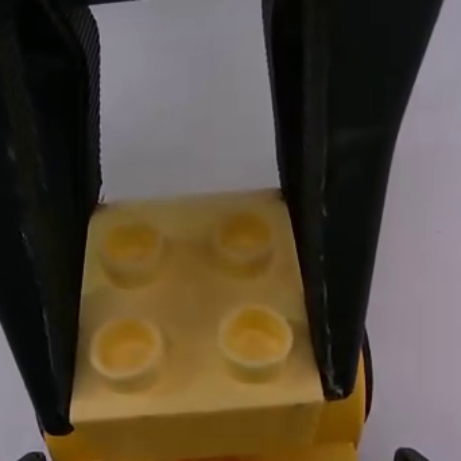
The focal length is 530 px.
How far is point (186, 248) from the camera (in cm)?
8.4
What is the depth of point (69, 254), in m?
0.07
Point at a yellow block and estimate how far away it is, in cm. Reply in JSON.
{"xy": [196, 370], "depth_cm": 7.4}
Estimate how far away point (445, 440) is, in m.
0.11
